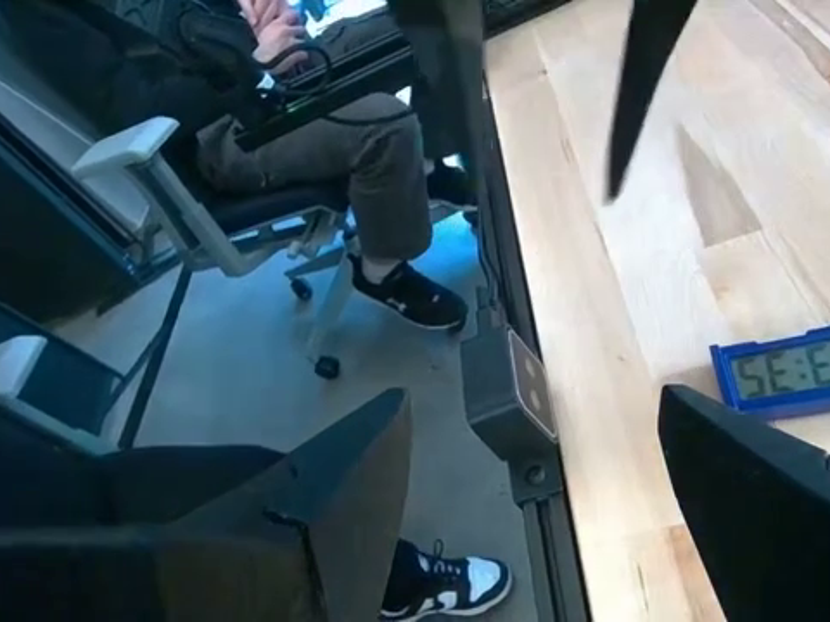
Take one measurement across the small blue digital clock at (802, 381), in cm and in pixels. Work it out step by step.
Actual span ~ 3.4 cm
Edges: (794, 337), (809, 413)
Apparent span = sqrt((809 - 794)**2 + (413 - 337)**2) = 77 px
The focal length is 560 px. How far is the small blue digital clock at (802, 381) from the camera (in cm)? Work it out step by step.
Distance from the camera = focal length * actual span / apparent span = 560 * 3.4 / 77 = 24.7 cm
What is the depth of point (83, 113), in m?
1.033
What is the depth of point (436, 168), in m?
1.498
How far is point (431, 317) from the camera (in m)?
1.409
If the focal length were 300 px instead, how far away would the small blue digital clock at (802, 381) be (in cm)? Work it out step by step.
Distance from the camera = focal length * actual span / apparent span = 300 * 3.4 / 77 = 13.2 cm
